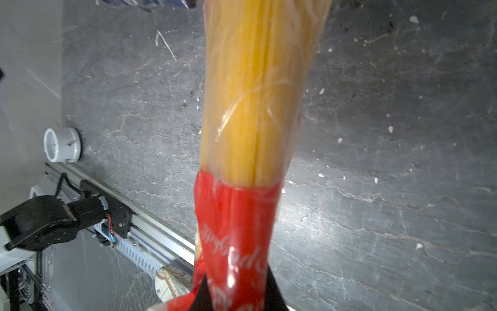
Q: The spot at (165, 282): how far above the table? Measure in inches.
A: Around 1.4 in
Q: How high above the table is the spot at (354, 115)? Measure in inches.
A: Around 0.0 in
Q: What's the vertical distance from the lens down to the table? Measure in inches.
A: Around 9.9 in
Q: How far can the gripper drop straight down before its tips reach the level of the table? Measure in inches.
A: Around 6.7 in
